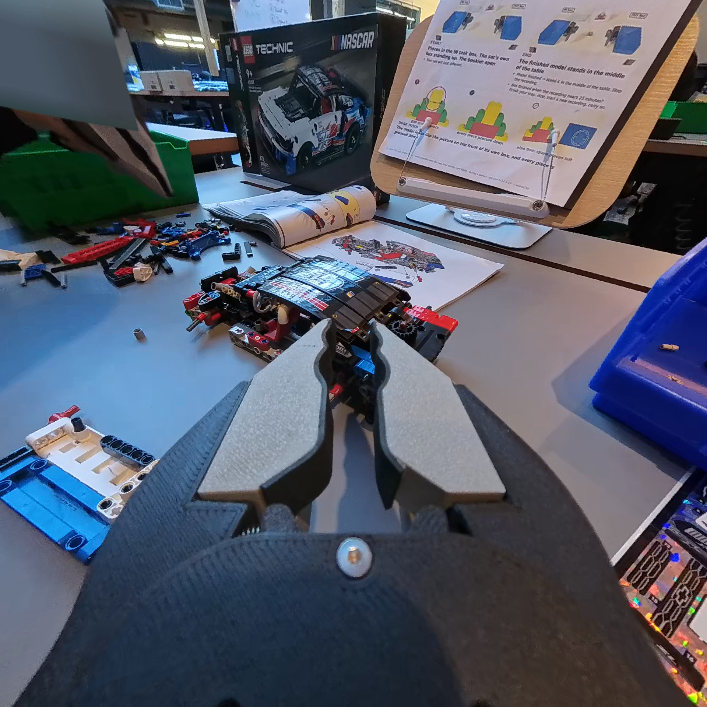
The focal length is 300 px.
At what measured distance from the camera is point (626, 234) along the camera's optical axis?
1.635 meters

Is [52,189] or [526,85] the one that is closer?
[526,85]

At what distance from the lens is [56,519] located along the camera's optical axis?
6.04 inches

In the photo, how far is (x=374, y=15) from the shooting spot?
43.4 centimetres

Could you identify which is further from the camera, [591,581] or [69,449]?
[69,449]

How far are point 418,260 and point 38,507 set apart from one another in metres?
0.421

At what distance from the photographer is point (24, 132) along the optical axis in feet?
1.190

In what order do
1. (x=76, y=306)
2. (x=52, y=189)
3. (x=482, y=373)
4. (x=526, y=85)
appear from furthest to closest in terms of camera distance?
1. (x=52, y=189)
2. (x=526, y=85)
3. (x=76, y=306)
4. (x=482, y=373)

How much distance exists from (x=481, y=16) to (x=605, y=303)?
41.1 centimetres

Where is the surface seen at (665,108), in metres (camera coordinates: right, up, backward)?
(1.198, 0.938, -1.137)

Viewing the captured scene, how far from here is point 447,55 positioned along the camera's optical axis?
416mm

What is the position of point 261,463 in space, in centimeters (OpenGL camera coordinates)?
(-2.2, -2.6, -7.0)

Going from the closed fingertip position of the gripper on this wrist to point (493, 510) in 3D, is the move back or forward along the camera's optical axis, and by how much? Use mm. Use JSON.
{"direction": "back", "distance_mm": 92}

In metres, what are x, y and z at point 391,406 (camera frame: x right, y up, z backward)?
(0.011, -0.015, -0.086)

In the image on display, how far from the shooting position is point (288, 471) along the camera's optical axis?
0.221ft

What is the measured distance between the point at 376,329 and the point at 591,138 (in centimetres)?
43.5

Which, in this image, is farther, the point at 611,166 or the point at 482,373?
the point at 611,166

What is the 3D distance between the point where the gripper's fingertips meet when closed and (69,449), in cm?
19.7

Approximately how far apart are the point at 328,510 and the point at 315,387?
0.110 metres

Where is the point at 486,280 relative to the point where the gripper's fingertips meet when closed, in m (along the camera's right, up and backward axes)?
(0.170, 0.079, -0.226)

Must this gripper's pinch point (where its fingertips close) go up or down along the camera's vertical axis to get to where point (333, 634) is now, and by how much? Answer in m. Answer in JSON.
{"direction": "down", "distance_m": 0.053}

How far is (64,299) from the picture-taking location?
0.328 metres

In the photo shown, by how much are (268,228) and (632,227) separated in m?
2.091

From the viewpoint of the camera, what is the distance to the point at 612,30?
33.6 cm

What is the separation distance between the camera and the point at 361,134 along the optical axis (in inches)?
21.16

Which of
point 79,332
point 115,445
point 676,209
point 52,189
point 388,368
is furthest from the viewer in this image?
point 676,209

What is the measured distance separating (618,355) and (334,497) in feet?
0.658
